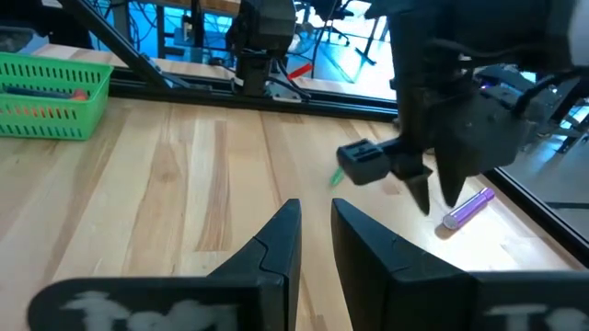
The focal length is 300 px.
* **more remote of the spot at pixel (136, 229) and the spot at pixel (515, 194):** spot at pixel (515, 194)
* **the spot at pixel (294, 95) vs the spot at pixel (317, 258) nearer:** spot at pixel (317, 258)
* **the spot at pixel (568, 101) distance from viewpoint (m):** 2.580
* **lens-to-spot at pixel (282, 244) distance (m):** 0.071
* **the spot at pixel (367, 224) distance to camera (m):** 0.083
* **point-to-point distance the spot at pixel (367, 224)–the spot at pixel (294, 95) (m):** 0.459
